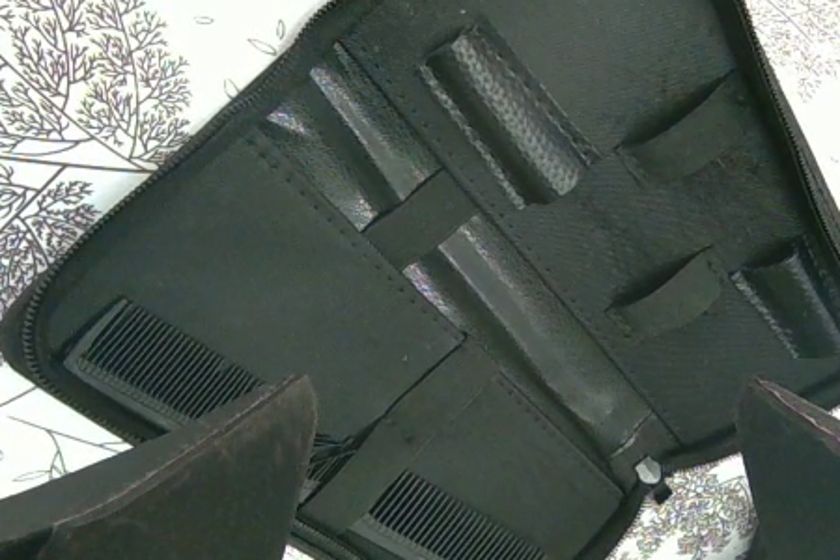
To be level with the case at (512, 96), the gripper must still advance 0.089 m.
